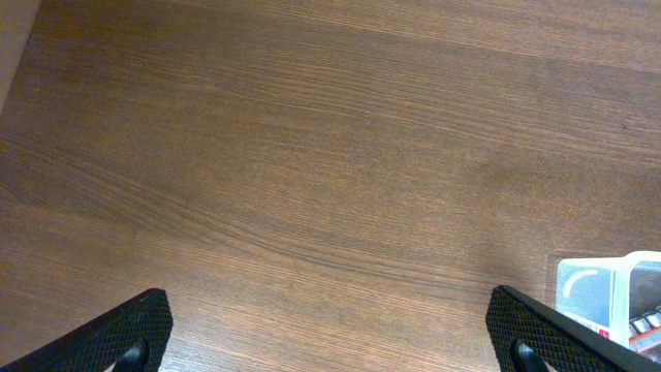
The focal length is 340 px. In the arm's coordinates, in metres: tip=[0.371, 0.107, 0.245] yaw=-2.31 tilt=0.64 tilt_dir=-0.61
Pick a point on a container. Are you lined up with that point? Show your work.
Container: pixel (609, 287)
Spot straight below the gripper: (353, 263)
Offset right in the picture ≈ 0.248 m
Offset up in the picture ≈ -0.019 m
Picture right, in the arm's axes = (cos(yaw), sin(yaw)) = (cos(-2.31), sin(-2.31)) = (-0.674, -0.739)
Picture up, in the arm's axes = (-sin(yaw), cos(yaw)) = (0.739, -0.674)
Move = offset right × picture right + offset up × picture up = 0.248 × (-0.674, -0.739) + (-0.019) × (0.739, -0.674) = (-0.181, -0.170) m
Target = tip + move = (0.371, 0.107) + (-0.181, -0.170) = (0.190, -0.063) m
Distance to move = √((-0.181)² + (-0.170)²) = 0.248 m
Lined up (within 0.02 m)? 0.248 ≥ 0.02, so no
